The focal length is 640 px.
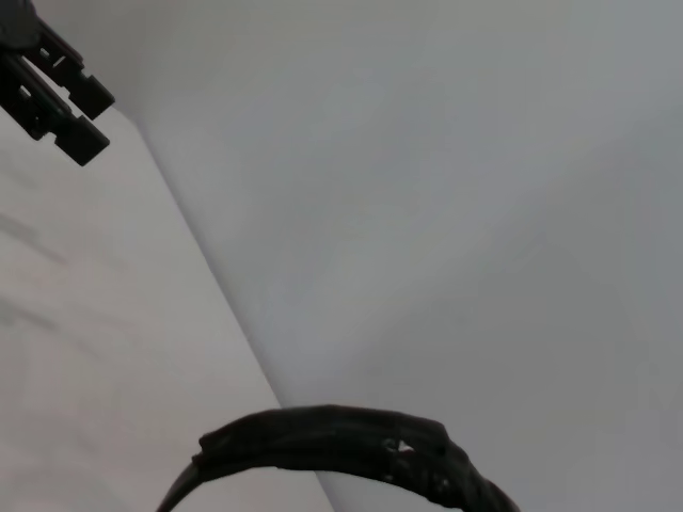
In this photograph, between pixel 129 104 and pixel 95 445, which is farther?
pixel 129 104

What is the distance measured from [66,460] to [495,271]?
29.7 centimetres

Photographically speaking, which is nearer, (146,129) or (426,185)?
(426,185)

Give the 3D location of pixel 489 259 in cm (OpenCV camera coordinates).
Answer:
(10.2, 0.2, 46.9)

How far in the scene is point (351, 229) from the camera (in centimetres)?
54.7

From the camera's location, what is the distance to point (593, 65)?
45.7 centimetres

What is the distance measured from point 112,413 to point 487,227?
28.2 centimetres

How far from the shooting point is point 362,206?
54.7cm

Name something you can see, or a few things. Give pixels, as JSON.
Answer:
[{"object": "handle", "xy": [343, 443]}]

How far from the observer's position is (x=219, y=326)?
54.8cm

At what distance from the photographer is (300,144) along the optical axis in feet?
1.984

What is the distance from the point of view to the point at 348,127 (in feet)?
1.889

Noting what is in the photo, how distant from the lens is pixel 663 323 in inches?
15.55

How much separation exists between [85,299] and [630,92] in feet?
1.290

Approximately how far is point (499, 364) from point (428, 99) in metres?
0.224

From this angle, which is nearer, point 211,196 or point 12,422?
point 12,422

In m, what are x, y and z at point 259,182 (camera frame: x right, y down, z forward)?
(-0.086, -0.072, 0.623)

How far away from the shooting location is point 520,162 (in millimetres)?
473
